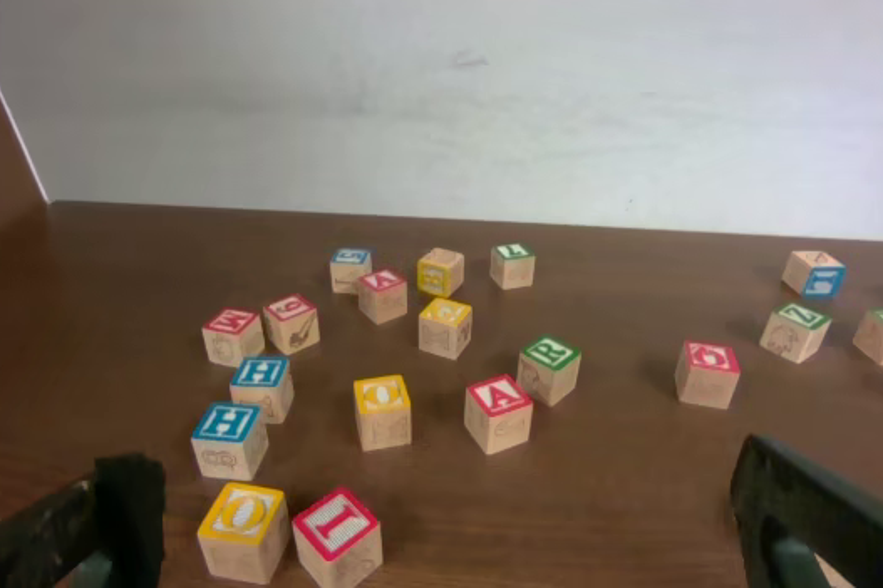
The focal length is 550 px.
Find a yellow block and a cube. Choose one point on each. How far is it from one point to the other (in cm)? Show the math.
Yellow block: at (247, 505), depth ≈ 25.4 cm
Cube: at (232, 429), depth ≈ 29.5 cm
Offset across the image ≈ 3.3 cm
Depth offset = 29.5 - 25.4 = 4.1 cm
Total distance = √(offset across the image² + depth offset²) = √(3.3² + 4.1²) = 5.3 cm
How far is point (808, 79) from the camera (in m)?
0.52
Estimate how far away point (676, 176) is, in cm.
57.6
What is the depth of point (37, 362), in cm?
39.5
